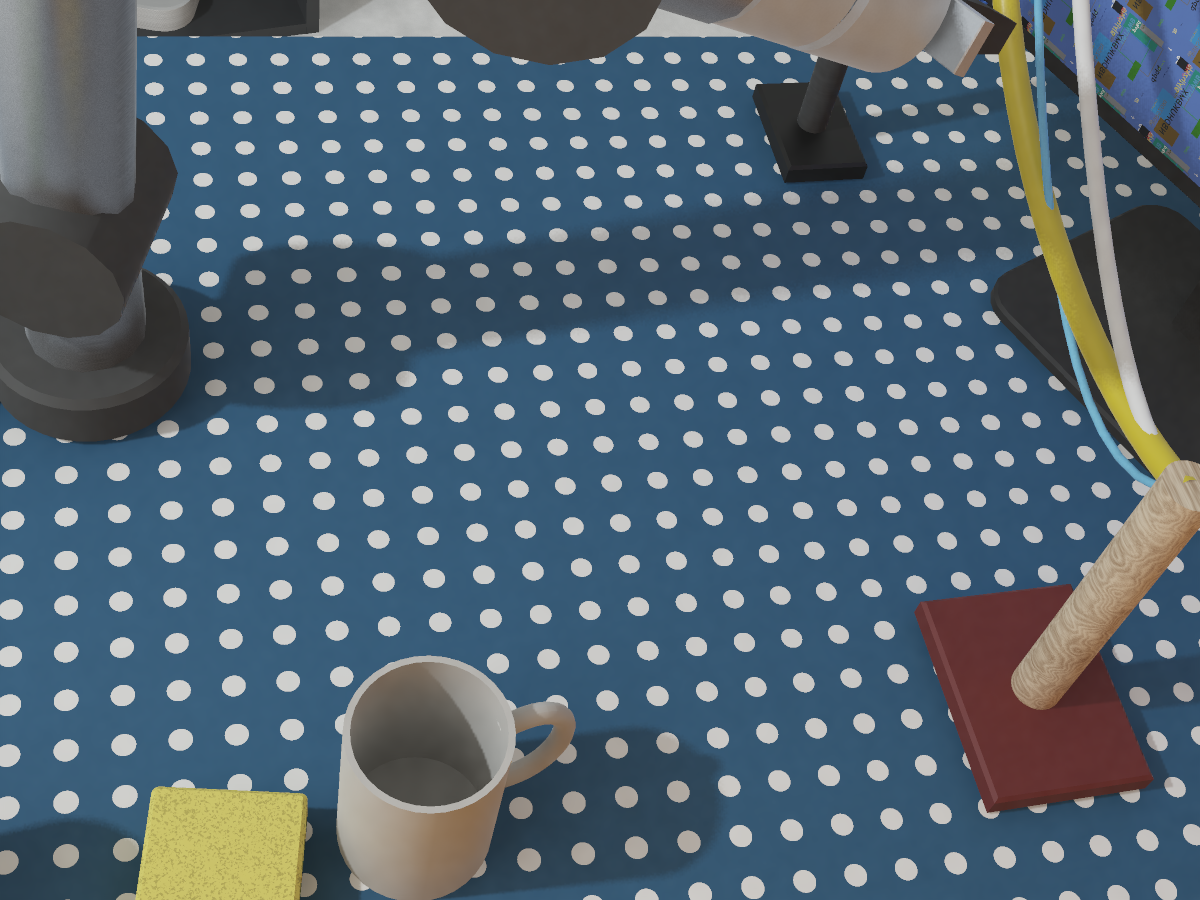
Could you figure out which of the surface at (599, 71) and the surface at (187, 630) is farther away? surface at (599, 71)
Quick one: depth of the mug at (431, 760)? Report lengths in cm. 79.7
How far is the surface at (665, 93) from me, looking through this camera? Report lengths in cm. 109.7
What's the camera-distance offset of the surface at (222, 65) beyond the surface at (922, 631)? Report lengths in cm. 16.8
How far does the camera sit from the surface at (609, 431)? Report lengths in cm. 93.1
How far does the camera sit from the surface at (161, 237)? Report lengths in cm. 96.2
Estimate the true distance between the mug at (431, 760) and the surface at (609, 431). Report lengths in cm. 22.3
